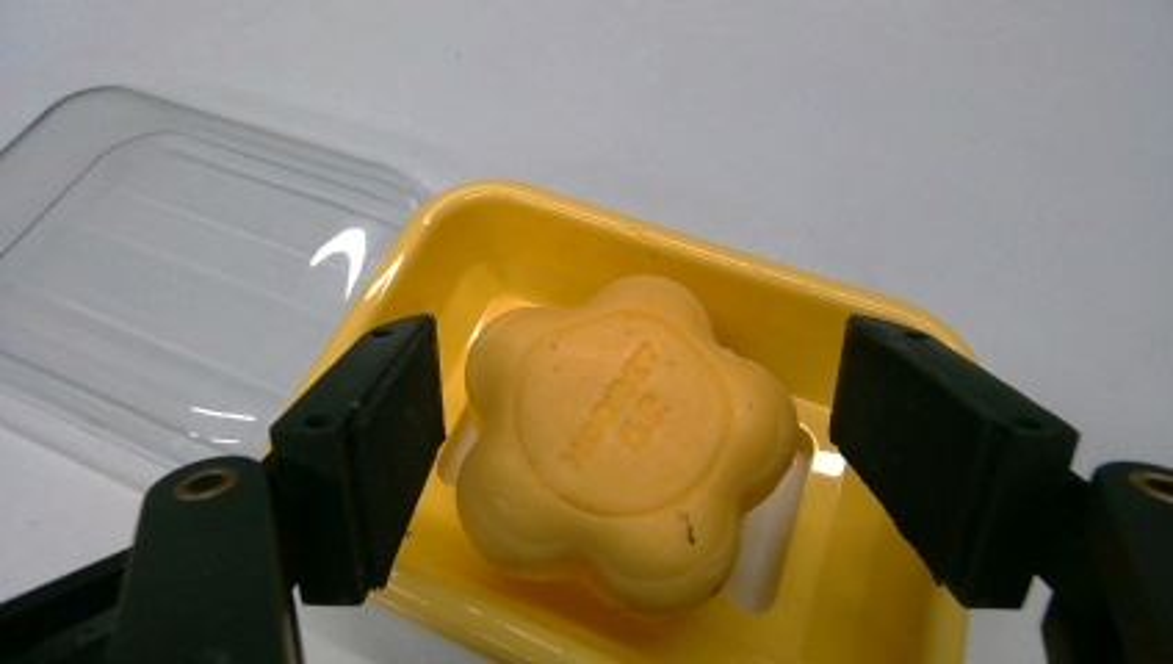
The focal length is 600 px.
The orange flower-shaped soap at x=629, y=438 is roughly 0.06 metres across.
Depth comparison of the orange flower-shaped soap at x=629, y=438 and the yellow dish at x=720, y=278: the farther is the yellow dish.
